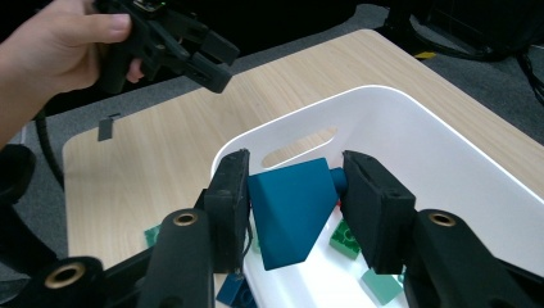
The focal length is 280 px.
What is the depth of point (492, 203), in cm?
20.5
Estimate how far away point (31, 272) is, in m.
0.47
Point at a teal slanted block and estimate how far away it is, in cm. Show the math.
Pixel: (291, 208)
Edges: (256, 223), (336, 204)
Size in the image = sqrt((336 - 256)**2 + (223 - 204)**2) = 82 px
Physical size ~ 2.7 cm
Depth = focal length * physical size / size in the image = 280 * 2.7 / 82 = 9.2 cm
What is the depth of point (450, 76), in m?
1.40
